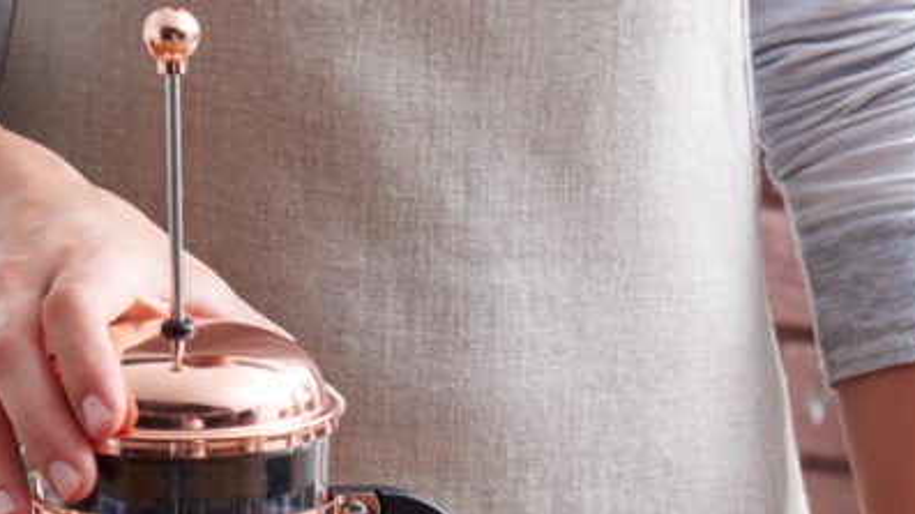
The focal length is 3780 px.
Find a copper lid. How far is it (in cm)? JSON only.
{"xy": [222, 392], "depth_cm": 122.7}
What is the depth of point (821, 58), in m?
1.70
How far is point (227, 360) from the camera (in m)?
1.24
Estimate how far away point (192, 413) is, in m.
1.22
